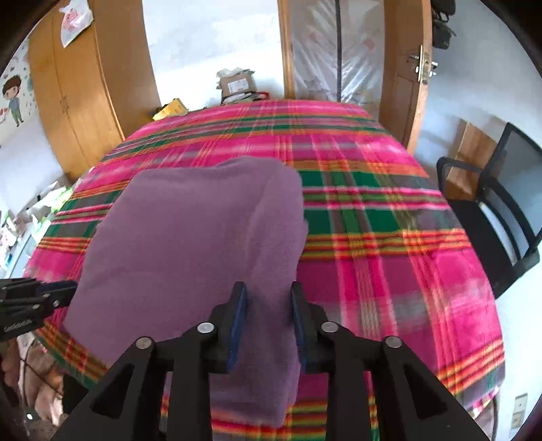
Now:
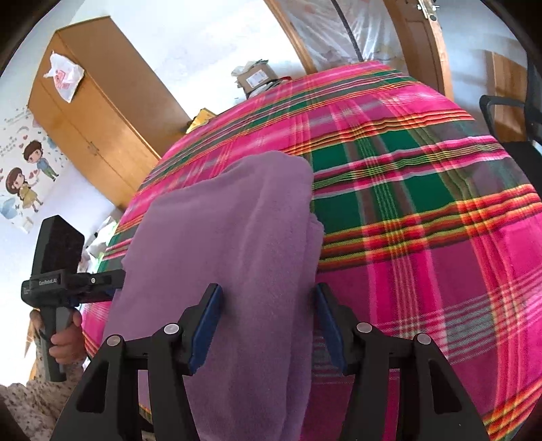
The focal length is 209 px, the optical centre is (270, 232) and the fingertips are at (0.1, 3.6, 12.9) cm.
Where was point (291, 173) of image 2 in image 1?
[291, 183]
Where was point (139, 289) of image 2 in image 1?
[118, 263]
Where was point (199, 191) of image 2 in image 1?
[193, 176]
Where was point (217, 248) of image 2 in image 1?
[218, 237]
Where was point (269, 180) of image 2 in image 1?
[271, 184]
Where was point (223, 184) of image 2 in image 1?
[221, 176]
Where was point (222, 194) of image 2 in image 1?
[220, 185]
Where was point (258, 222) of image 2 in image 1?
[262, 220]
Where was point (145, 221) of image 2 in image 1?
[128, 192]
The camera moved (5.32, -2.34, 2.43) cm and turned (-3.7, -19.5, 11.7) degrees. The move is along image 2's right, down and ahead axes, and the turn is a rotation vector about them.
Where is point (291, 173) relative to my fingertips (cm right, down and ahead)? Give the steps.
In image 1: (291, 183)
Lens distortion: small
With the camera's turn undone = (291, 183) rotated by (3.7, 19.5, -11.7) degrees = (356, 152)
Disparity in x = 356 − 291 = 65 px
Pixels from centre = 356 − 270 = 86 px
Depth = (focal length × move right − pixels from centre × move ahead) / disparity = (209 × 5.32 − 86 × 2.43) / 65 = (1111.88 − 208.98) / 65 = 902.9 / 65 = 13.9 cm
Right of the camera = (x − centre x) × depth / focal length = (291 − 270) × 13.9 / 209 = 1.4 cm
Down from the camera = (y − centre y) × depth / focal length = (173 − 232) × 13.9 / 209 = -3.9 cm
Offset = (right, down, depth) − fingertips = (1.4, -3.9, 13.9) − (0.1, 3.6, 12.9) = (1.3, -7.5, 1.0) cm
Would the fingertips close on that exact spot? no
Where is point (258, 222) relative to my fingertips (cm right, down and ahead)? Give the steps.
In image 1: (262, 220)
Lens distortion: small
With the camera's turn undone = (262, 220) rotated by (3.7, 19.5, -11.7) degrees = (331, 200)
Disparity in x = 331 − 258 = 73 px
Pixels from centre = 331 − 270 = 61 px
Depth = (focal length × move right − pixels from centre × move ahead) / disparity = (209 × 5.32 − 61 × 2.43) / 73 = (1111.88 − 148.23) / 73 = 963.65 / 73 = 13.2 cm
Right of the camera = (x − centre x) × depth / focal length = (258 − 270) × 13.2 / 209 = -0.8 cm
Down from the camera = (y − centre y) × depth / focal length = (222 − 232) × 13.2 / 209 = -0.6 cm
Offset = (right, down, depth) − fingertips = (-0.8, -0.6, 13.2) − (0.1, 3.6, 12.9) = (-0.9, -4.2, 0.3) cm
Would the fingertips close on that exact spot? no
